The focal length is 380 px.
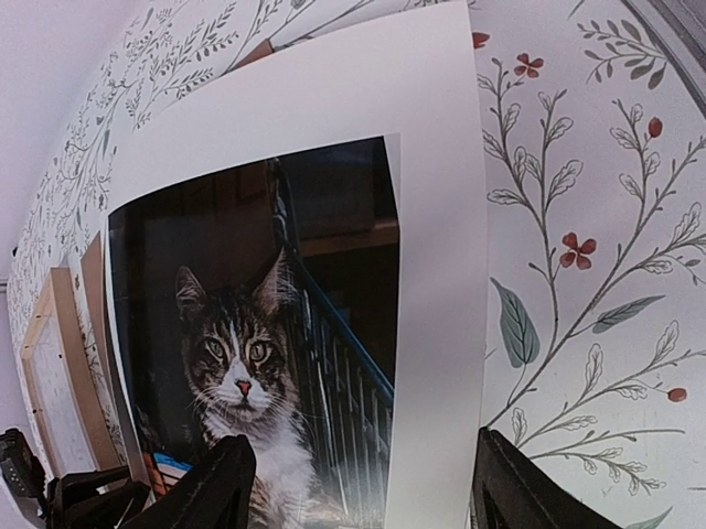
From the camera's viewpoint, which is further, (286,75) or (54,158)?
(54,158)

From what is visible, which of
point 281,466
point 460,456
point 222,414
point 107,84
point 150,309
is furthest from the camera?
point 107,84

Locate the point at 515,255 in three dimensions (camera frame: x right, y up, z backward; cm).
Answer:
(5.9, 0.3, -13.0)

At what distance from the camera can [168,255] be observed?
0.762 feet

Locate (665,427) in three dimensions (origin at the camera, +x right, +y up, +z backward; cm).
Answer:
(11.7, -6.2, -9.8)

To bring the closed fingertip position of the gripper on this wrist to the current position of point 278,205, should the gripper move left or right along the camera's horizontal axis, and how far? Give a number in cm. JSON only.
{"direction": "left", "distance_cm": 4.0}

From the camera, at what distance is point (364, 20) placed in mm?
162

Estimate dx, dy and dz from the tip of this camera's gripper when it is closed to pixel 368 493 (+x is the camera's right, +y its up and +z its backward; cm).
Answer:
(0.5, -5.8, -6.4)

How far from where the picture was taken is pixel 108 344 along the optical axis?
28.7 centimetres

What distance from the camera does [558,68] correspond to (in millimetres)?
119

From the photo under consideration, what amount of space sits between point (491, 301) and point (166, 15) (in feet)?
1.164

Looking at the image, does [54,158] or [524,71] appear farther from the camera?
[54,158]

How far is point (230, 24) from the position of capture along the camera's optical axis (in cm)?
21.4

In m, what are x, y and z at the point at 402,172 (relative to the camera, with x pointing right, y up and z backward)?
(0.019, 0.037, -0.152)

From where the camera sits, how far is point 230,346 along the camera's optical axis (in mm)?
200

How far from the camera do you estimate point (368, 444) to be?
0.158 meters

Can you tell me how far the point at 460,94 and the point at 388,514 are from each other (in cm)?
19.2

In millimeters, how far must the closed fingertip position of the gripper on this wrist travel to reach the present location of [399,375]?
61

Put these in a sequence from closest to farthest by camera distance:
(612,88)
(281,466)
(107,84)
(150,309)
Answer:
1. (612,88)
2. (281,466)
3. (150,309)
4. (107,84)

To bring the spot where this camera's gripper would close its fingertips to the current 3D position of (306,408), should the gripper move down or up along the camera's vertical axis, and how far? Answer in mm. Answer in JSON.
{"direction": "down", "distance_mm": 19}

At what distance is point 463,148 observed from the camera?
0.140m

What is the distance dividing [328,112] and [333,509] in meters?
0.200

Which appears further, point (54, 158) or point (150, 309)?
point (54, 158)

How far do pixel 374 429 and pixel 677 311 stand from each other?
5.27 inches

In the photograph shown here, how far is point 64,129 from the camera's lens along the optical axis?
1.293 ft

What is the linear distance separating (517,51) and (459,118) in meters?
0.040

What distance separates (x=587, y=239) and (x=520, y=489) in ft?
0.301
